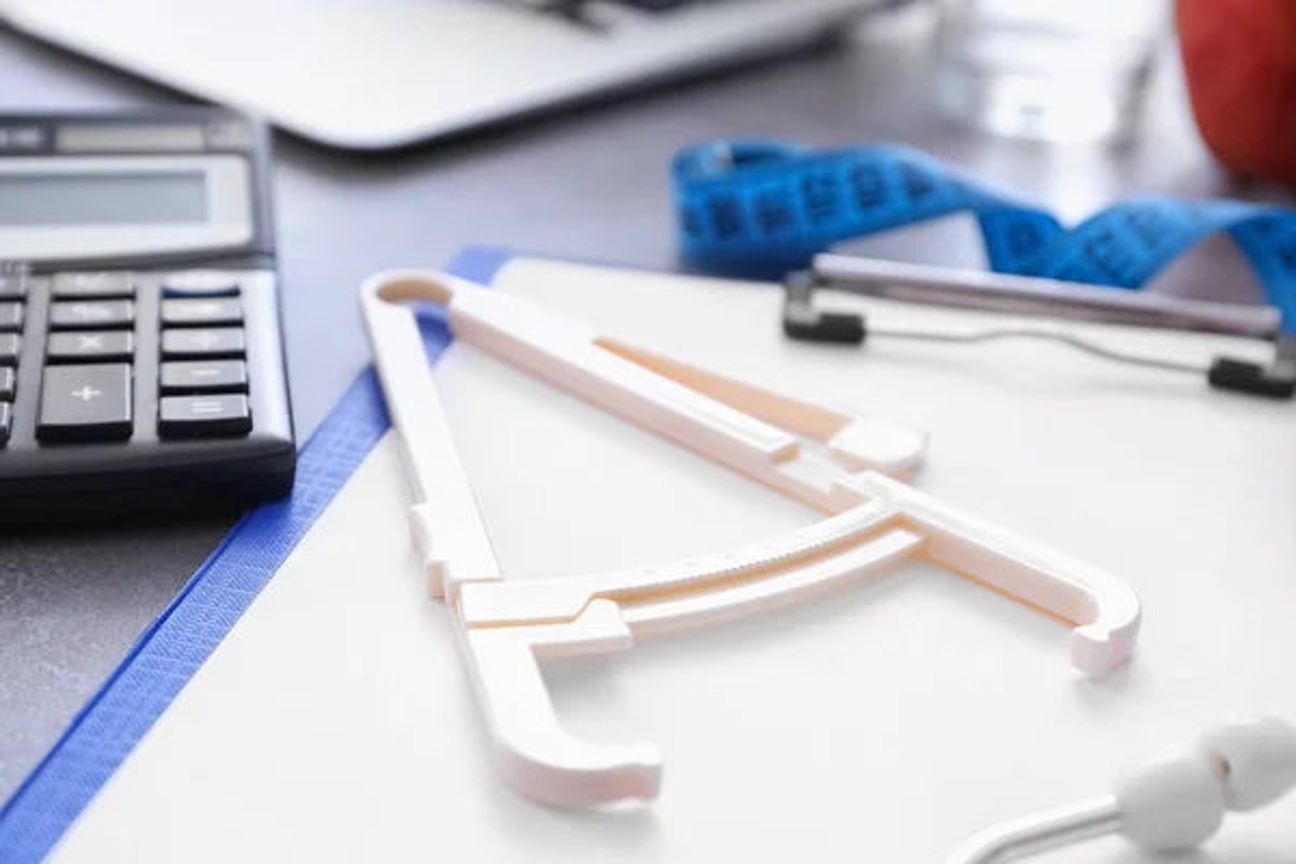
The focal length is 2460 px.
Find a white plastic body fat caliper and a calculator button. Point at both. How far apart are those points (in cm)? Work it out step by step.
White plastic body fat caliper: pixel (694, 584), depth ≈ 43.6 cm
Calculator button: pixel (85, 402), depth ≈ 45.0 cm
Offset across the image ≈ 11.6 cm
Depth offset = 45.0 - 43.6 = 1.4 cm
Distance = √(offset across the image² + depth offset²) = √(11.6² + 1.4²) = 11.7 cm
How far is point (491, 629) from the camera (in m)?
0.417
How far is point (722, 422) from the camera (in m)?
0.481
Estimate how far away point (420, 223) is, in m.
0.587
